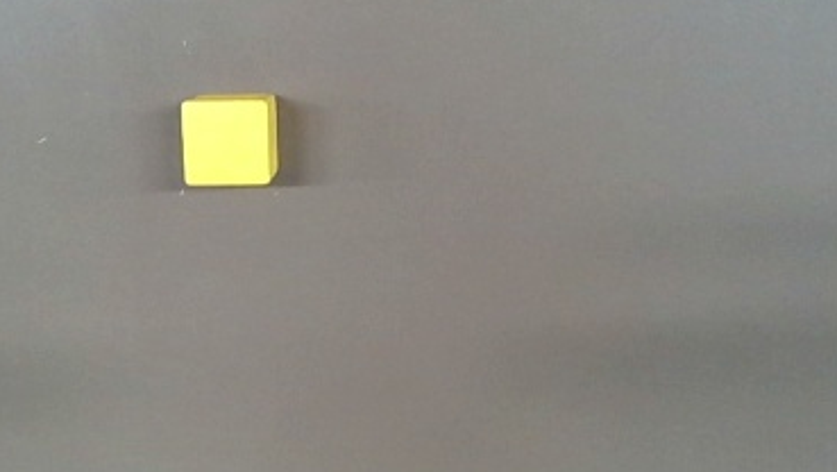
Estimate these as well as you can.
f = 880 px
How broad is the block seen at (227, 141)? 5.6 cm
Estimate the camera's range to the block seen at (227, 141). 50.5 cm
